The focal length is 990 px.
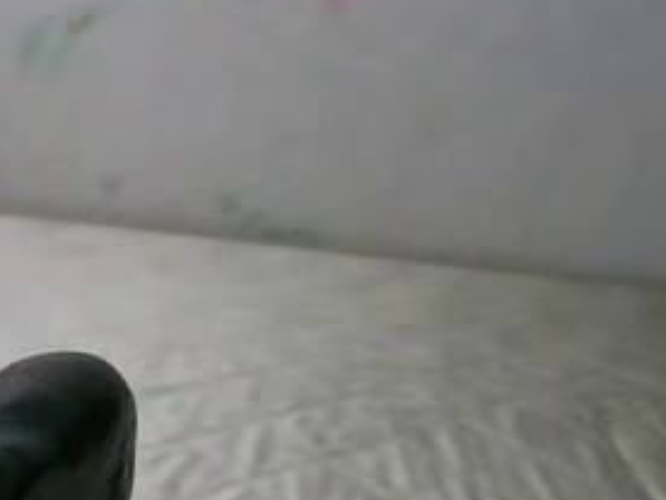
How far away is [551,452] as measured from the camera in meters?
0.98

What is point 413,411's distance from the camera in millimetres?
1043

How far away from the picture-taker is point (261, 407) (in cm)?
101.7

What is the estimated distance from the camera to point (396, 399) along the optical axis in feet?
3.50

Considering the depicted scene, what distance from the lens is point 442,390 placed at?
1098 millimetres

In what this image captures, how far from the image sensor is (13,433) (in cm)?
7.9

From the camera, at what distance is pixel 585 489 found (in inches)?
36.02

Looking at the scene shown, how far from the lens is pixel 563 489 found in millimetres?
912

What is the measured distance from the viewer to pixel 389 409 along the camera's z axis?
3.423ft
